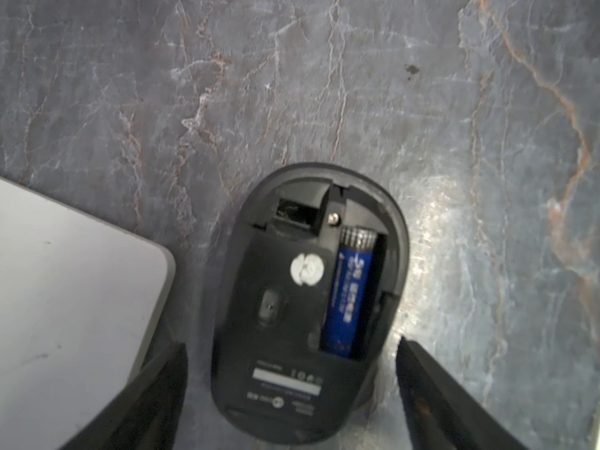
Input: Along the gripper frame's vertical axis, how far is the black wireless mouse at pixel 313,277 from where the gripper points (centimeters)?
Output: Go 2.6 cm up.
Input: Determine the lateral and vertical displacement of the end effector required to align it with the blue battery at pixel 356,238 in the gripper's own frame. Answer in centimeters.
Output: Move 2.4 cm to the right and 3.6 cm up.
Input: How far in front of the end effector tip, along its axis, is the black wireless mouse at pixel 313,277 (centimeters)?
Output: That'd be 0.9 cm.
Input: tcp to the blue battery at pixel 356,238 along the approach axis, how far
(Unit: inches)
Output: About 0.6 in.
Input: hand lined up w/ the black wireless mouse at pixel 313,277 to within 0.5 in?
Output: No.
